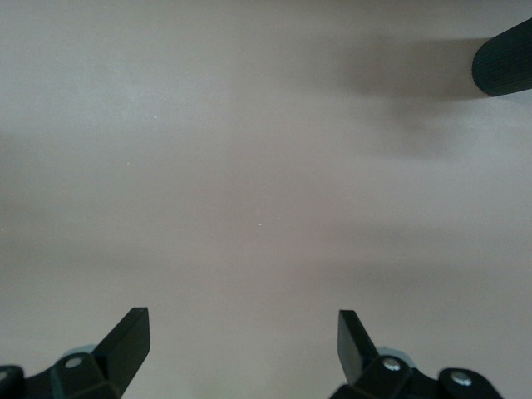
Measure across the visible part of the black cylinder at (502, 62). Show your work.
Actual size ≈ 9.1 cm
Opposite edges: (502, 33), (502, 94)
Size in pixels = 94 − 33 = 61 px
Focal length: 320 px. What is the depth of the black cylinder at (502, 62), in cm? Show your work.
Depth = focal length × actual size / size in pixels = 320 × 9.1 / 61 = 47.7 cm
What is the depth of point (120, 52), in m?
0.54
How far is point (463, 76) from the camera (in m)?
0.54
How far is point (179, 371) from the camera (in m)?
0.64
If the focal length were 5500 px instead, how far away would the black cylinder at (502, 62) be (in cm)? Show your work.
Depth = focal length × actual size / size in pixels = 5500 × 9.1 / 61 = 820.5 cm
